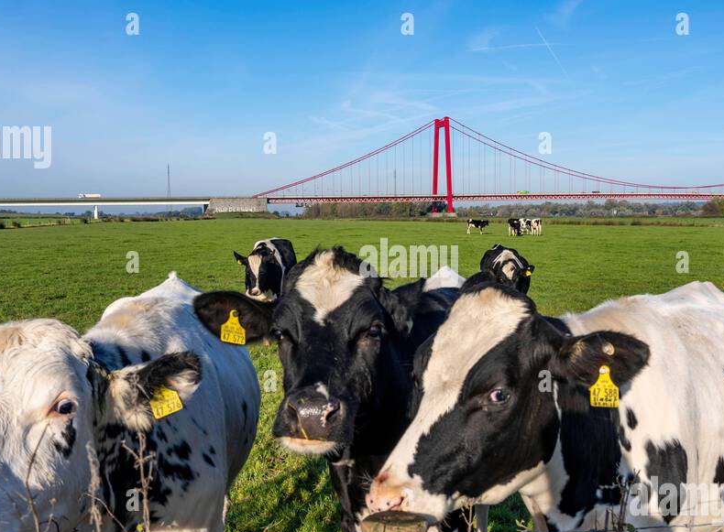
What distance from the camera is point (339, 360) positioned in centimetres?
337

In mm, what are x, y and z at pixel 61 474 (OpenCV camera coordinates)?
(-1127, 791, 2574)

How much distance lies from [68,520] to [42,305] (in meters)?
15.5

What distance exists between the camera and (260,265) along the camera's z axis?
492 inches

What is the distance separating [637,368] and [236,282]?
19.2 metres

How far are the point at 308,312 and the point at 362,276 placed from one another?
0.39m

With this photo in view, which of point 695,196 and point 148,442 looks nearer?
point 148,442

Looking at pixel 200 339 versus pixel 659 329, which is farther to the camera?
pixel 200 339

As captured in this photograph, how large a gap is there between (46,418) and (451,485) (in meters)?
1.54

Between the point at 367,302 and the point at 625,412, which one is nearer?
the point at 625,412

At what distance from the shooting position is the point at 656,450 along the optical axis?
9.52 feet

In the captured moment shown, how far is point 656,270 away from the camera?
940 inches

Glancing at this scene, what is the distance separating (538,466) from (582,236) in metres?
44.8

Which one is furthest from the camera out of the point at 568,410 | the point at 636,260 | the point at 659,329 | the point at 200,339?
the point at 636,260

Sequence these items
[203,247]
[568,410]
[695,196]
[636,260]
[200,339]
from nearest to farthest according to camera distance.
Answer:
[568,410] → [200,339] → [636,260] → [203,247] → [695,196]

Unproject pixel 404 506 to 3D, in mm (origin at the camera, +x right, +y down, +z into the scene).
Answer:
(148, 833, 2268)

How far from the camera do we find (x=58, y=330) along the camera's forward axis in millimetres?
2868

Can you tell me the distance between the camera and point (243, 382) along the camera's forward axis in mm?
4811

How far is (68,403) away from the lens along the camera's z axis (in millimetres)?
2659

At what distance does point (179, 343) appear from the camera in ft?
13.0

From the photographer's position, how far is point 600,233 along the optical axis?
48.1m

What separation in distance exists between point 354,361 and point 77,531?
4.74ft

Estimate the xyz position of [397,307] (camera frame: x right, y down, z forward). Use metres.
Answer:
(0.20, 0.24, 3.80)
